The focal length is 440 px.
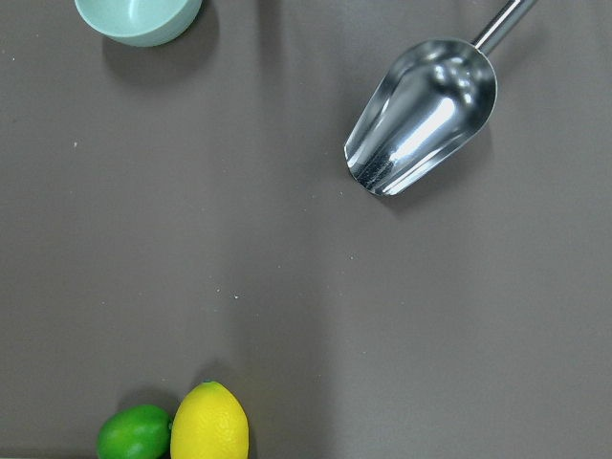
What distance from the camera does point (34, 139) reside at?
493 millimetres

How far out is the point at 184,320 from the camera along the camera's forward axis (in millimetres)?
440

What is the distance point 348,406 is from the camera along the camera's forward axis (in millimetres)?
405

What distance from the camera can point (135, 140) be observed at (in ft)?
1.554

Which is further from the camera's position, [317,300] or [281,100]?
[281,100]

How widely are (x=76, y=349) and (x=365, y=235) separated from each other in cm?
31.7

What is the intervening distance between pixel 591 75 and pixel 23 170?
59.0 cm

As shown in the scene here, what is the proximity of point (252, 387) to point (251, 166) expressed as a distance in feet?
0.709

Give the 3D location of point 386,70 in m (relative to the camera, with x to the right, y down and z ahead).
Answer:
(0.079, -0.157, 0.441)

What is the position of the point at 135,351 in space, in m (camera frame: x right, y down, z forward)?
(-0.172, 0.124, 0.443)

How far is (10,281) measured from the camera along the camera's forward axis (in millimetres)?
475

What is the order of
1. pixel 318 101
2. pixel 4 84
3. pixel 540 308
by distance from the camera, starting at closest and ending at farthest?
pixel 540 308 < pixel 318 101 < pixel 4 84

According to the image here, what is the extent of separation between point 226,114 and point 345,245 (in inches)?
7.30

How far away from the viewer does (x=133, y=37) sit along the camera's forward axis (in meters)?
0.437

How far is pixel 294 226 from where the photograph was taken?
435 millimetres

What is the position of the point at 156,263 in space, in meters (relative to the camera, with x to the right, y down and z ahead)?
(-0.154, 0.036, 0.452)

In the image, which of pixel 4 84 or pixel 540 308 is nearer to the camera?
pixel 540 308

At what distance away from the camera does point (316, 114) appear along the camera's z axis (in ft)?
1.462

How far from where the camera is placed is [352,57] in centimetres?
44.7

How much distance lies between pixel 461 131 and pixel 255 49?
22.8cm

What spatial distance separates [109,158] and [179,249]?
5.09 inches

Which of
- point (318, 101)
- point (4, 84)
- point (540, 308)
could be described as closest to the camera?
point (540, 308)

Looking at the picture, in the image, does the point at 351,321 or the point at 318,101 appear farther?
the point at 318,101
